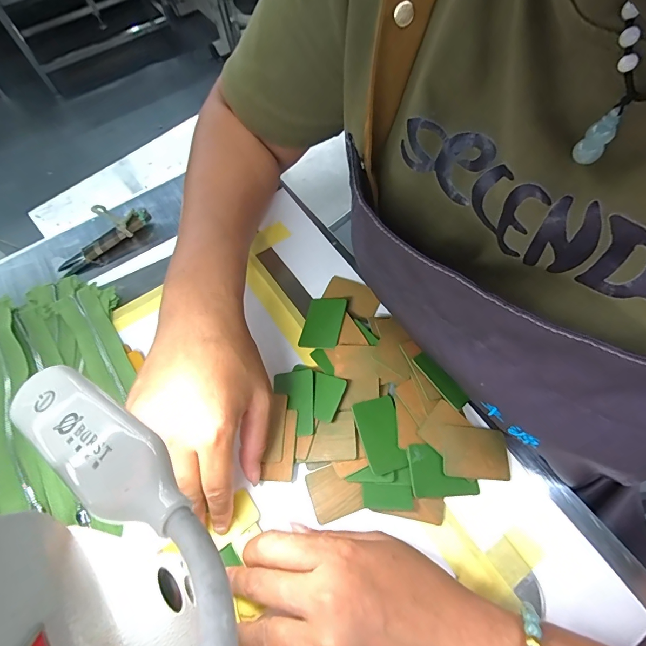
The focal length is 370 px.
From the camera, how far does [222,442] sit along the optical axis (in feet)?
0.70

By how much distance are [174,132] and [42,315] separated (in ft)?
2.22

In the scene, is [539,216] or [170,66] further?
[170,66]

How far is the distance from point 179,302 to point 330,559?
178 mm

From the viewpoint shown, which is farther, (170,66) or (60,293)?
(170,66)

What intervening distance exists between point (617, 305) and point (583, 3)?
0.12 meters

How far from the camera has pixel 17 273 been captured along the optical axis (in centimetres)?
38.6

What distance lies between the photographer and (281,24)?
252 millimetres

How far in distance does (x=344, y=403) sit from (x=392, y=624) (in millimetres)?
135

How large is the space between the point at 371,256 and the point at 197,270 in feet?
0.39

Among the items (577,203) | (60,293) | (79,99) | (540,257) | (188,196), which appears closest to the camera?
(577,203)

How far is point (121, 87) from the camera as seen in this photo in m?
2.06

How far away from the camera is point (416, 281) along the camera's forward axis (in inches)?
8.36

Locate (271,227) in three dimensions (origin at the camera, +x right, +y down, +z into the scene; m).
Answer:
(-0.054, -0.099, 0.382)

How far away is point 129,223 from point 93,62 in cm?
236.2

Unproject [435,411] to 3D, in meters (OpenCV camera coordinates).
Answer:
(0.085, 0.067, 0.275)

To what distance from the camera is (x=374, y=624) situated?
178 mm

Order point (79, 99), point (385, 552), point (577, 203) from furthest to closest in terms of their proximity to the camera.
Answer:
point (79, 99), point (385, 552), point (577, 203)

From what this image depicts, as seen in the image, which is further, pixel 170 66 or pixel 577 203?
pixel 170 66

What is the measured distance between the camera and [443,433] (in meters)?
0.27

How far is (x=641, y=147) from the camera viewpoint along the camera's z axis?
140 mm

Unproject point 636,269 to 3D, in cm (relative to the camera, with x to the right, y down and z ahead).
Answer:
(13.6, -2.3, 15.9)

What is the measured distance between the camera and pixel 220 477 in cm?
22.1
